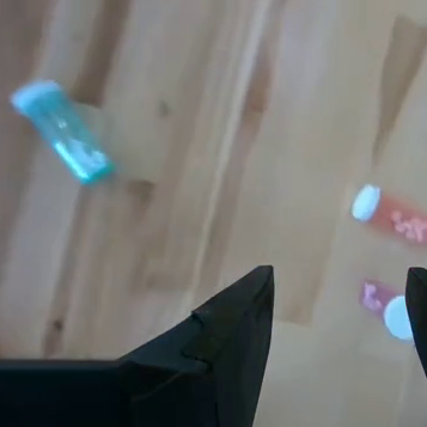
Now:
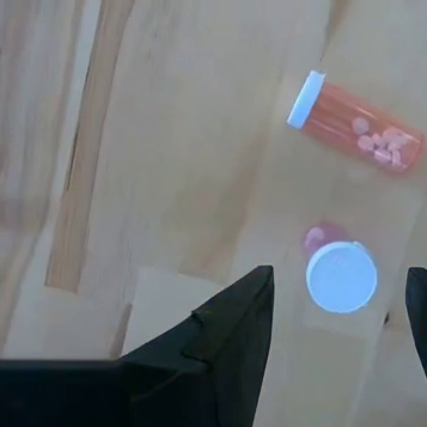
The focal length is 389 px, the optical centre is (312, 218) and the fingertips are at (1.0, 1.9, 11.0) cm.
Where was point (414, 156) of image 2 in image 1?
out of view
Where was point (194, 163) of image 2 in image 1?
[290, 243]
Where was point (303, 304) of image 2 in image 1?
[359, 338]
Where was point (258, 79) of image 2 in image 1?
[332, 189]
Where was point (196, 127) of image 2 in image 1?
[291, 219]
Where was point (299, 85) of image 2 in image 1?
[357, 192]
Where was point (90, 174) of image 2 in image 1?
[221, 251]
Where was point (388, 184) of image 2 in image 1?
[414, 253]
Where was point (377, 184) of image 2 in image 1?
[407, 253]
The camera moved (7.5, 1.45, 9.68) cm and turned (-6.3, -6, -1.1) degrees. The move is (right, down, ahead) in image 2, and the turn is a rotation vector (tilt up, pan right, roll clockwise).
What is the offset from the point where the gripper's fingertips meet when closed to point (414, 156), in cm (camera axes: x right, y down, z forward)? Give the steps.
Match in image 1: out of view, so can't triangulate
Estimated depth ~ 19.8 cm
Right of the camera = (x - centre x) * depth / focal length = (414 - 312) * 19.8 / 389 = 5.2 cm
Down from the camera = (y - centre y) * depth / focal length = (156 - 218) * 19.8 / 389 = -3.2 cm
From the fingertips = (right, down, depth) - fingertips = (5.2, -3.2, 19.8) - (1.0, 1.9, 11.0) = (4.2, -5.1, 8.8) cm
Would the fingertips close on that exact spot? no
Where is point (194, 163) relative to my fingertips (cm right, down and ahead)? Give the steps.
Match in image 1: (290, 243)
Lens distortion: small
Corrected for the turn = (290, 243) rotated by (6.3, 6, 1.1) degrees = (331, 200)
Disparity in x = 331 - 194 = 137 px
Pixels from centre = 331 - 312 = 19 px
Depth = (focal length * move right - pixels from centre * move ahead) / disparity = (389 * 7.5 - 19 * 9.68) / 137 = (2917.5 - 183.92) / 137 = 2733.58 / 137 = 20.0 cm
Right of the camera = (x - centre x) * depth / focal length = (194 - 312) * 20.0 / 389 = -6.1 cm
Down from the camera = (y - centre y) * depth / focal length = (163 - 218) * 20.0 / 389 = -2.8 cm
From the fingertips = (right, down, depth) - fingertips = (-6.1, -2.8, 20.0) - (1.0, 1.9, 11.0) = (-7.1, -4.7, 9.0) cm
Would the fingertips close on that exact spot? no
